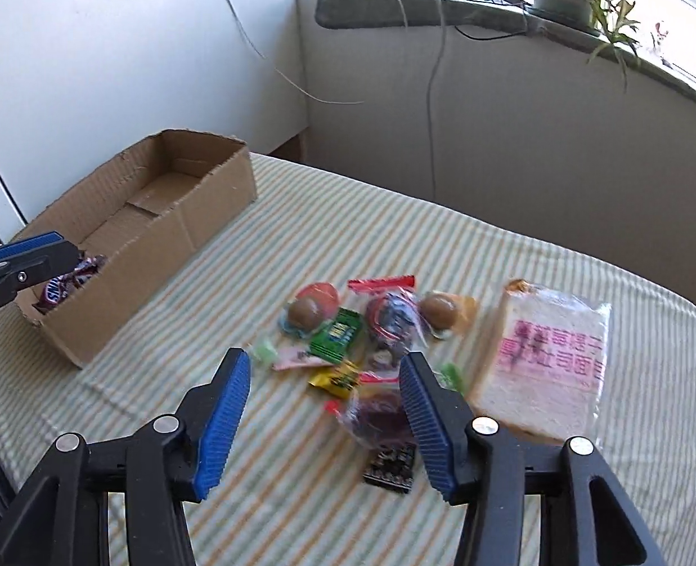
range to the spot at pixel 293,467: 0.180m.
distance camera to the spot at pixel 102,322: 0.218m.
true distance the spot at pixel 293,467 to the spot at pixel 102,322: 0.179m.
